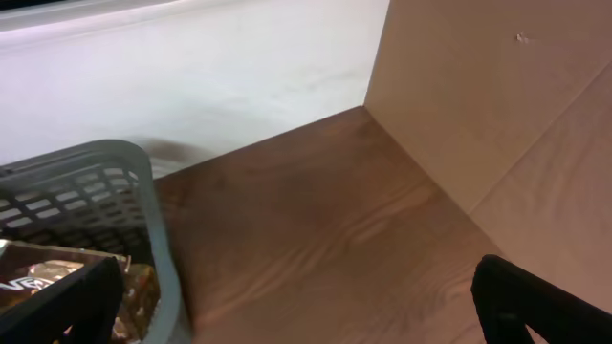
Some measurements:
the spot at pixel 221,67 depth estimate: 24.1 inches
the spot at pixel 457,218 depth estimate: 27.2 inches
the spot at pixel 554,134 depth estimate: 18.7 inches
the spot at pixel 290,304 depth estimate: 22.5 inches
